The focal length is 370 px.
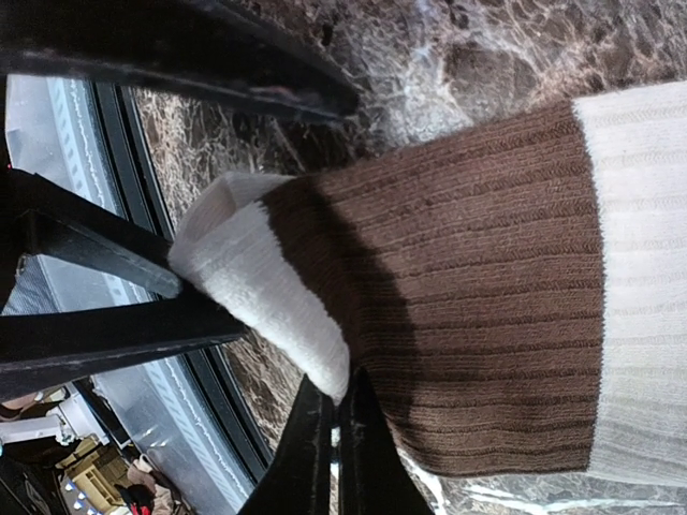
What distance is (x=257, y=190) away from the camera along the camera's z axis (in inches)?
2.90

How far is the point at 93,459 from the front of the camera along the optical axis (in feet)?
9.45

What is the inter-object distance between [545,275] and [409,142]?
39 mm

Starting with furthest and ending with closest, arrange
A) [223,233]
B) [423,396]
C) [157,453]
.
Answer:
1. [157,453]
2. [423,396]
3. [223,233]

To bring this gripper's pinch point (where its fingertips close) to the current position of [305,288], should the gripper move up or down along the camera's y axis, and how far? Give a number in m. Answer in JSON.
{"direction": "up", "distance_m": 0.024}

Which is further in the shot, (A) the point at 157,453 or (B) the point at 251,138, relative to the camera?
(A) the point at 157,453

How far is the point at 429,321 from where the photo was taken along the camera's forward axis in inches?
3.11

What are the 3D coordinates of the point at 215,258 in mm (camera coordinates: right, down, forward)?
(-21, 0, 63)

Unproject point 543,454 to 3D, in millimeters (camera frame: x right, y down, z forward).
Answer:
(55, 51, 76)

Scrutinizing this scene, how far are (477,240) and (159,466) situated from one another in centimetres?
59.0

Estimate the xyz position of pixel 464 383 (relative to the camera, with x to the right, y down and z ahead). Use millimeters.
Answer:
(31, 30, 80)

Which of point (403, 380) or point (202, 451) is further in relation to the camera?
point (202, 451)

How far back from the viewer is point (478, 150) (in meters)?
0.06

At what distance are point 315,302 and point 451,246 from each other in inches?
1.16

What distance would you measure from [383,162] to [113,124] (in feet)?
0.48

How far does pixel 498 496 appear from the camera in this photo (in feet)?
0.31

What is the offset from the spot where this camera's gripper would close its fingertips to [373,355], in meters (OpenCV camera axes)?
(0.009, -0.006, 0.009)

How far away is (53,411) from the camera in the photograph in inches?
27.38

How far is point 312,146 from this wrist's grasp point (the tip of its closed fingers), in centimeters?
5.9

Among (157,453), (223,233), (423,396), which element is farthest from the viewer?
(157,453)

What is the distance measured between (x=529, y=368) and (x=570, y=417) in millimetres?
18

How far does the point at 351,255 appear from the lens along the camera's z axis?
0.08 meters

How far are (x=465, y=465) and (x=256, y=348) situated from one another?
88 mm

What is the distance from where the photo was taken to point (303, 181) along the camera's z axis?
0.248 ft

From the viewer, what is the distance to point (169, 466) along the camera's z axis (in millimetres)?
401

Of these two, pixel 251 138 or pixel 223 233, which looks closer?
pixel 223 233

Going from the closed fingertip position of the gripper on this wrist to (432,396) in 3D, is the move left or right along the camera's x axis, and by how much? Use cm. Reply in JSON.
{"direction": "right", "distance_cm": 2.4}
